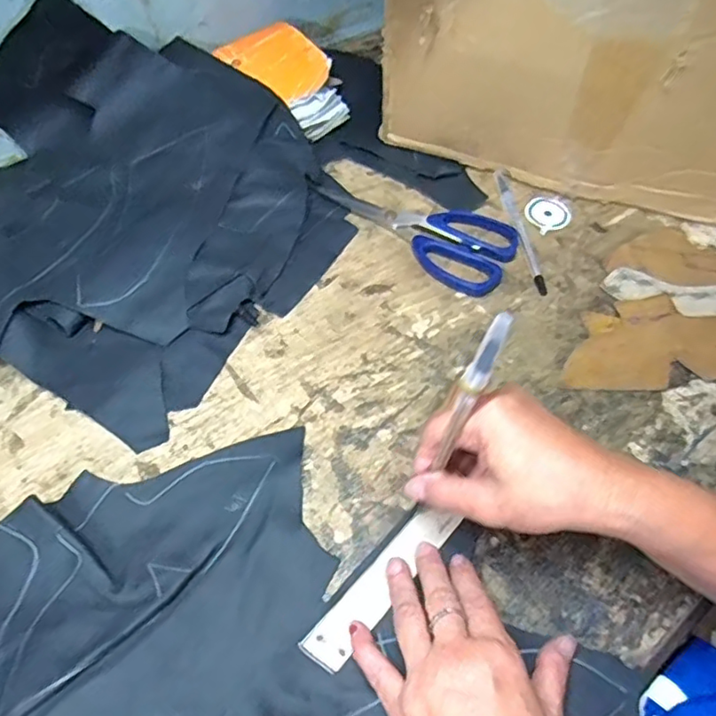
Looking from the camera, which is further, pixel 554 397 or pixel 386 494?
pixel 554 397

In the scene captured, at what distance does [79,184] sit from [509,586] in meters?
0.466

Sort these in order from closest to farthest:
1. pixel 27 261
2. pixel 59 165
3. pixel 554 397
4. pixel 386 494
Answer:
1. pixel 386 494
2. pixel 554 397
3. pixel 27 261
4. pixel 59 165

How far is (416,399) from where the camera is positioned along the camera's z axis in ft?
1.368

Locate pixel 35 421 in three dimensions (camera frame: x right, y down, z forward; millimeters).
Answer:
(-215, 43, 407)

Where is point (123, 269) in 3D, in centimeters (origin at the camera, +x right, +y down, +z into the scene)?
(-17.6, -6.7, 46.0)

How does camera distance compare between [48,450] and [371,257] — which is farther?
[371,257]

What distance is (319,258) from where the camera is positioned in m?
0.495

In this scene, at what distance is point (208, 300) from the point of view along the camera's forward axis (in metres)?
0.453

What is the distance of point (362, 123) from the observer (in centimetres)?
58.9

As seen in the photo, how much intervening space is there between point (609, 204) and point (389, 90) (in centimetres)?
22.0

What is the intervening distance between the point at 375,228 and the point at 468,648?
0.349 meters

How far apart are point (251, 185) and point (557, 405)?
12.05 inches

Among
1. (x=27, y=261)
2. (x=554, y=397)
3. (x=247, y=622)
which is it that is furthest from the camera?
(x=27, y=261)

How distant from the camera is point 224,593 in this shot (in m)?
0.339

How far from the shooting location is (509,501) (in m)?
0.289

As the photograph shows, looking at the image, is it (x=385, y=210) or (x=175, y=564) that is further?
(x=385, y=210)

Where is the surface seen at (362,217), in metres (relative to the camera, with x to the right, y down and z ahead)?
(0.004, -0.121, 0.520)

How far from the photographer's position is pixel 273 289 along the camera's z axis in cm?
46.8

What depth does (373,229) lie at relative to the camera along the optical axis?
1.695 ft

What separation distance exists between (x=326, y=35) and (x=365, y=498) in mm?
563

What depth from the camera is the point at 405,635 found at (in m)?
0.297

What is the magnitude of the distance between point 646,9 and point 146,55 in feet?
1.345
